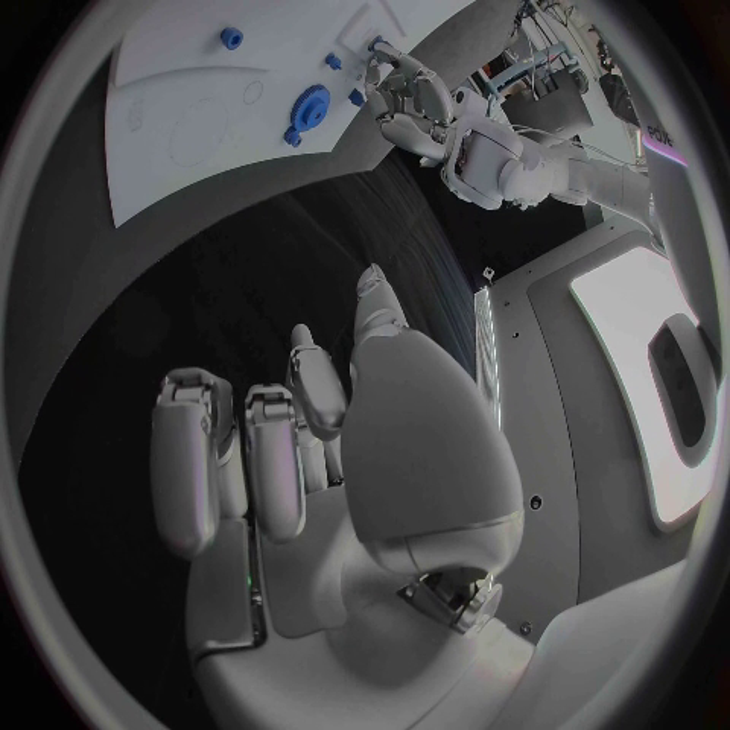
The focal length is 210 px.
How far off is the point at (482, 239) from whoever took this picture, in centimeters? Around 260.0 cm.
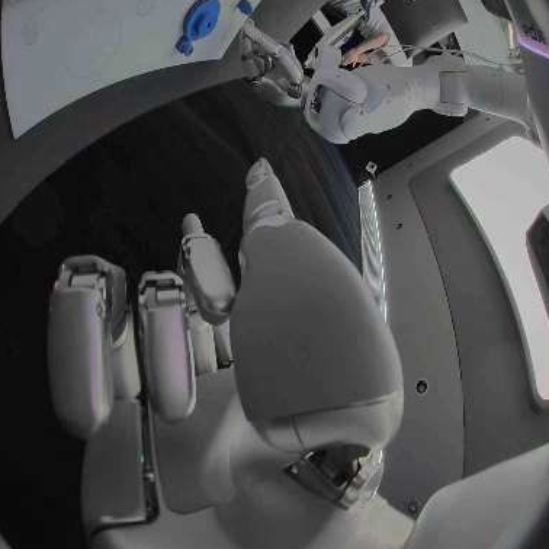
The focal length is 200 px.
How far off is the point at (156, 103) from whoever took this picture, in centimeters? Around 25.6 cm.
